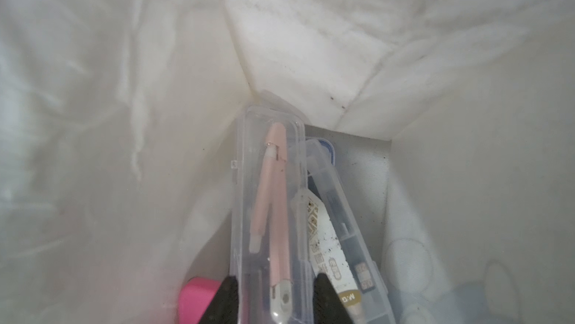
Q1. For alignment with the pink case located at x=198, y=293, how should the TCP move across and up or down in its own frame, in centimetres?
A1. Left 4.2 cm and down 4.3 cm.

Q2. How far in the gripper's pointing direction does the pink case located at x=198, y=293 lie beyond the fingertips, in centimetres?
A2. 3.0 cm.

